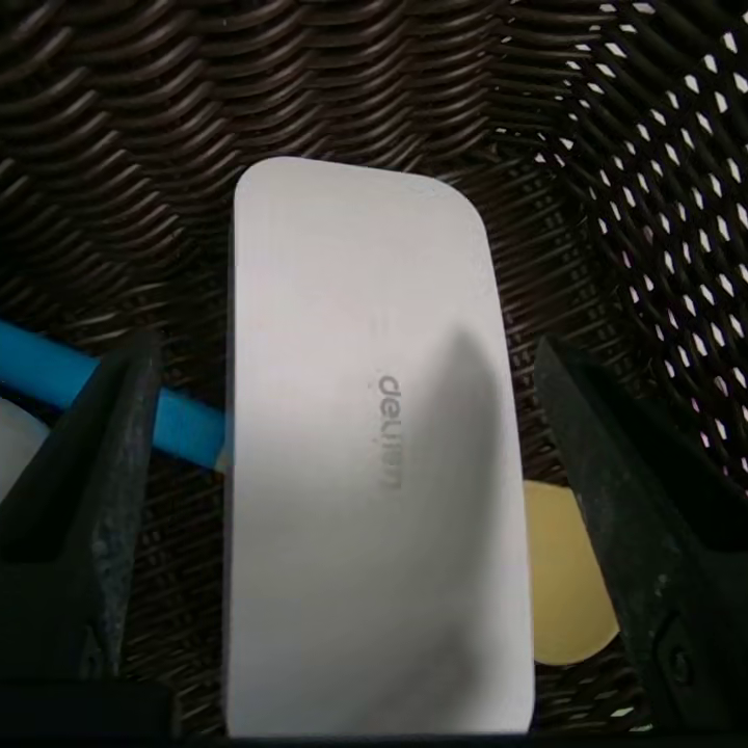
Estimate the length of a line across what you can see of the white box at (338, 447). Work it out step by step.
Real size: about 5.7 cm
Edges: (233, 447), (518, 447)
Size in pixels = 518 - 233 = 285 px
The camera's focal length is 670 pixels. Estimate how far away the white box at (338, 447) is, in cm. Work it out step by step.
Depth = focal length * real size / size in pixels = 670 * 5.7 / 285 = 13.4 cm
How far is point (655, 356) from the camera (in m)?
0.180
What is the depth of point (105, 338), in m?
0.188
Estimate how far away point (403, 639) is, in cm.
12.3
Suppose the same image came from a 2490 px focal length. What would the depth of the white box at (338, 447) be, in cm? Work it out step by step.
Depth = focal length * real size / size in pixels = 2490 * 5.7 / 285 = 49.8 cm
